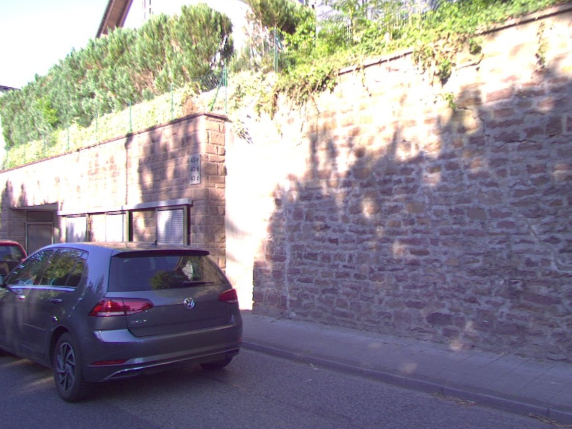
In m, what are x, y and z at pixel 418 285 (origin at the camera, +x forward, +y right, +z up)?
(6.44, 1.77, -0.93)

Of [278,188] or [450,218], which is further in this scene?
[278,188]

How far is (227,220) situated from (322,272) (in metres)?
3.54

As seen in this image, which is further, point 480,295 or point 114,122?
point 114,122

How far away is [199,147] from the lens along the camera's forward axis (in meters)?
10.4

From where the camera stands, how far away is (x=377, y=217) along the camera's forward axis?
6863 mm

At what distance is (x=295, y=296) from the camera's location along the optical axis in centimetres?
820

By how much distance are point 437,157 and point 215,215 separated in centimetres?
554

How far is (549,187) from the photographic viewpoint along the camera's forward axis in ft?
16.9

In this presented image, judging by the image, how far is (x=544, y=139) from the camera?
519cm

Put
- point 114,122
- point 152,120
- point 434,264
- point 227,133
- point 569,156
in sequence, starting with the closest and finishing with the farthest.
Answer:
point 569,156, point 434,264, point 227,133, point 152,120, point 114,122

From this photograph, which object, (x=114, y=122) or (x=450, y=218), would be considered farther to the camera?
(x=114, y=122)

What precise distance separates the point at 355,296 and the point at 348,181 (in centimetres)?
166

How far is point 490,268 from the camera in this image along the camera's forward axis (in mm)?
5638

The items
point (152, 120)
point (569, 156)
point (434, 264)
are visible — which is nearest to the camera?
point (569, 156)

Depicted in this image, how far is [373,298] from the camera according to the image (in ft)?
22.9

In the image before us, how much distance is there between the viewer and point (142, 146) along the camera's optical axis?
40.3 ft

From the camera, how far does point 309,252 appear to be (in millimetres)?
7878

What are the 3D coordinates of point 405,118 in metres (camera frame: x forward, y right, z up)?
(6.50, 1.59, 1.25)

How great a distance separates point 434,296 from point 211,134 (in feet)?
19.8

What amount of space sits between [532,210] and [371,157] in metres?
2.37

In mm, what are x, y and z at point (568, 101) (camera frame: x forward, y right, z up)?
(4991, 3000, 1173)

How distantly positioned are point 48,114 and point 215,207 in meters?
12.1
